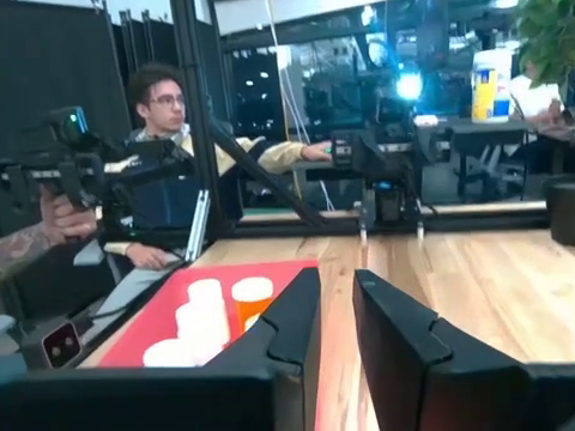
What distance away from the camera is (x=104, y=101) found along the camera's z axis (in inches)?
92.78

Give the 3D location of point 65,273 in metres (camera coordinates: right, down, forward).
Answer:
(-1.205, 0.316, 2.146)

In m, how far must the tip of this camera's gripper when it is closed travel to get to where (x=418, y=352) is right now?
0.048

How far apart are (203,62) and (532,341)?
713 millimetres

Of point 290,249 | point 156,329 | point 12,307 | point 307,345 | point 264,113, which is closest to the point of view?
point 307,345

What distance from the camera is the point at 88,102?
2.283 meters

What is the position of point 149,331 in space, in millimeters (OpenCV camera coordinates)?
(-147, 123, 417)

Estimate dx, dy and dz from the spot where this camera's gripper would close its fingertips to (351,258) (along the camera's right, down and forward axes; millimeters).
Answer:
(95, 54, 549)

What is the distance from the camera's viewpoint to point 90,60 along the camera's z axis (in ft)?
7.476

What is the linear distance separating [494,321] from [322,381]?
0.215 meters

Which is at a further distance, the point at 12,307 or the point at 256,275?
the point at 12,307

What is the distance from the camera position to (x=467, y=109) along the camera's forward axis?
1226 millimetres

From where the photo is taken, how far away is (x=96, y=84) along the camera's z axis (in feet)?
7.596

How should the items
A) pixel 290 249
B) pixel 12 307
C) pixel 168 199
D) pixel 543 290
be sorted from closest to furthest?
1. pixel 543 290
2. pixel 290 249
3. pixel 168 199
4. pixel 12 307

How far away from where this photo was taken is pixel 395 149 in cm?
57.9

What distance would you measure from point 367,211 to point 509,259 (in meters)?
0.270

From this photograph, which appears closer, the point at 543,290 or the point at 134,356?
the point at 134,356

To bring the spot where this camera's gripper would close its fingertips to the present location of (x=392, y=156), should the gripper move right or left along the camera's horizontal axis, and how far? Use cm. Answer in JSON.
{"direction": "right", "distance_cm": 14.6}

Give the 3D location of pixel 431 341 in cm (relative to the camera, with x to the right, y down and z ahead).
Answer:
(2.4, 2.1, 6.3)

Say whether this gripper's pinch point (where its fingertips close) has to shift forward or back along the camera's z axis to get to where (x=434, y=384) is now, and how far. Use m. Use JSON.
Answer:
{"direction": "back", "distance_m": 0.054}

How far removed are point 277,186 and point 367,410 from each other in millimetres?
510

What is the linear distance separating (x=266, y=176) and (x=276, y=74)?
2.833 meters

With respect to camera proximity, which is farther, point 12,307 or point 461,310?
point 12,307

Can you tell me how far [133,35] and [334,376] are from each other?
2.735m

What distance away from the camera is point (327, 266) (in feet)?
2.081

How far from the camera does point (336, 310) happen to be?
496mm

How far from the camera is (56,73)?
2.140 metres
